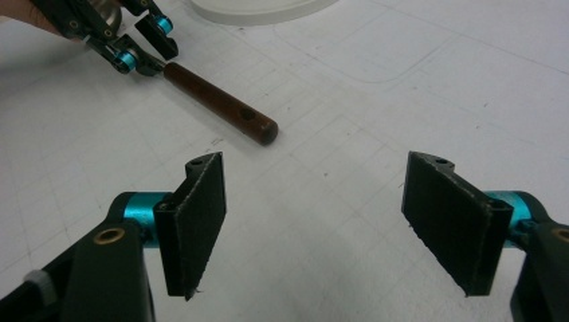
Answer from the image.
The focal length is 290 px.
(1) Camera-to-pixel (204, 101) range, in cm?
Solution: 22.4
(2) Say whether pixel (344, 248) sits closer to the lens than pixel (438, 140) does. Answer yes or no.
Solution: yes
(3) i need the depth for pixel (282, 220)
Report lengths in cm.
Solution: 16.8
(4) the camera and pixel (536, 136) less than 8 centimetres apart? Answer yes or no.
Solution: no
